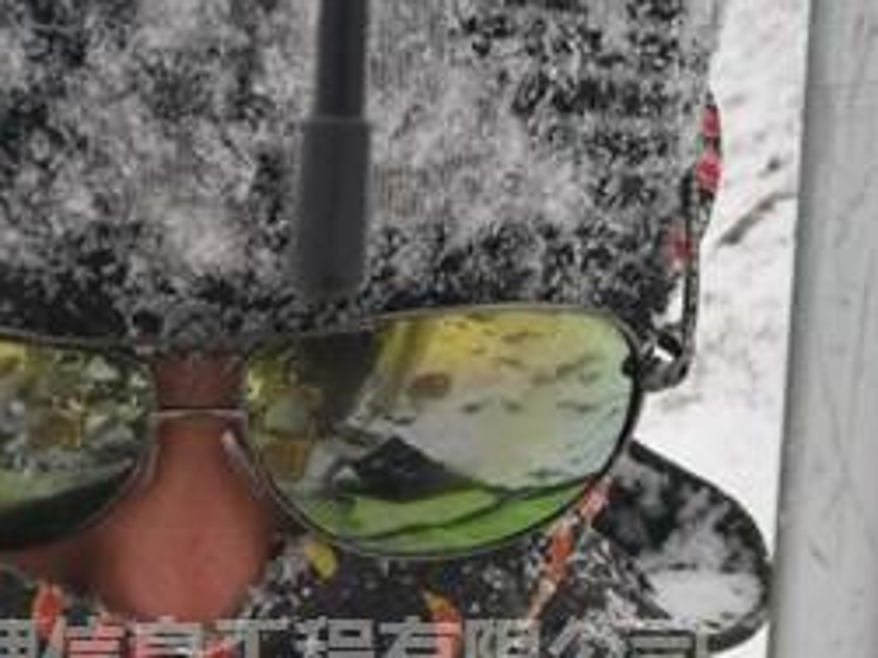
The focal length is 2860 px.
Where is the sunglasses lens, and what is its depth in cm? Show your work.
Location: (442, 425)
Opposite edges: (253, 449), (631, 397)
Span in pixels = √((631 - 253)² + (449 - 397)²) = 382 px
Physical span ≈ 6.3 cm
Depth = focal length × physical span / span in pixels = 2860 × 6.3 / 382 = 47.2 cm
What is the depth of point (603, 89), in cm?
48.0
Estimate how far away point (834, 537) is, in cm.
33.3
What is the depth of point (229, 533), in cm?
47.8
